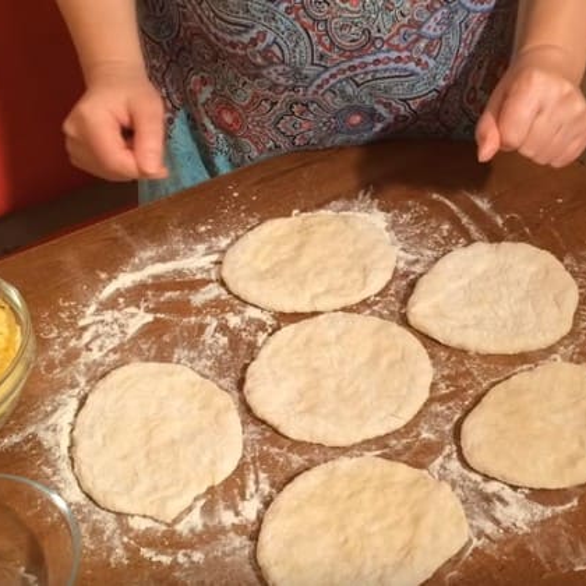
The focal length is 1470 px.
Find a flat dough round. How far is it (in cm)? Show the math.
Pixel: (339, 378)
Opposite edges: (243, 387), (431, 370)
Span in the image = √((431 - 243)² + (387 - 370)²) = 189 px
Real span ≈ 13.5 cm
Distance from the camera = focal length × real span / span in the image = 1470 × 13.5 / 189 = 105.0 cm
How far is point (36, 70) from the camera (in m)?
1.41
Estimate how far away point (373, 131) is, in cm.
122.2
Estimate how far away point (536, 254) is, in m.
1.11
